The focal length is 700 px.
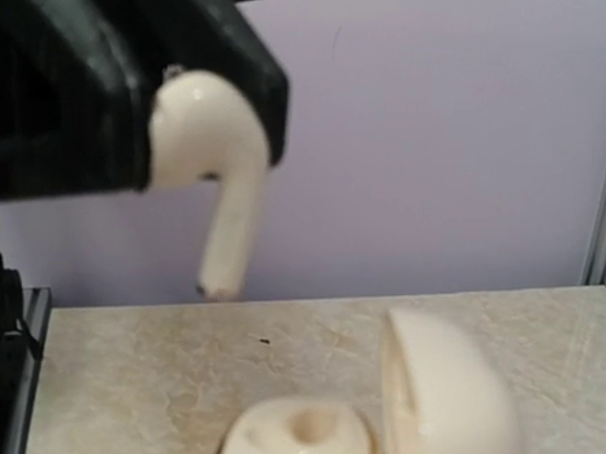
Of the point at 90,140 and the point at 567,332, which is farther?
the point at 567,332

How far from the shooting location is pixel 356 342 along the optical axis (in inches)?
28.56

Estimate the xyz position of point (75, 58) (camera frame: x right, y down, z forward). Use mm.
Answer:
(-30, -22, 88)

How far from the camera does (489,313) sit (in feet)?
2.65

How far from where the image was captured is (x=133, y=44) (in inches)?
5.62

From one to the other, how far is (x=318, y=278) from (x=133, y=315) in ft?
0.77

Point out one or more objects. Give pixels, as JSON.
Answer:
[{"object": "lid", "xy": [453, 447]}, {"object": "earbud", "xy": [214, 174]}]

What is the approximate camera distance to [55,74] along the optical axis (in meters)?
0.09

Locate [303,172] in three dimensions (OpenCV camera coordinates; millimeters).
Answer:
(0, -62, 803)

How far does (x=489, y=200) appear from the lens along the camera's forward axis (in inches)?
34.55

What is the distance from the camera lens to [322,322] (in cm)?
76.2

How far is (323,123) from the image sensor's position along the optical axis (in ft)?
2.57

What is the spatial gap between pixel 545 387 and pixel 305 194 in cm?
34.2

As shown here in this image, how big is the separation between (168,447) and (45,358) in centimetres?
18.2

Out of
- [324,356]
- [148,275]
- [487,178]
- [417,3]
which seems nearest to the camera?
[324,356]

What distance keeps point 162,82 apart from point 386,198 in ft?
2.31

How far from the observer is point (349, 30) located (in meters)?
0.75

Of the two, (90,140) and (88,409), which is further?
(88,409)
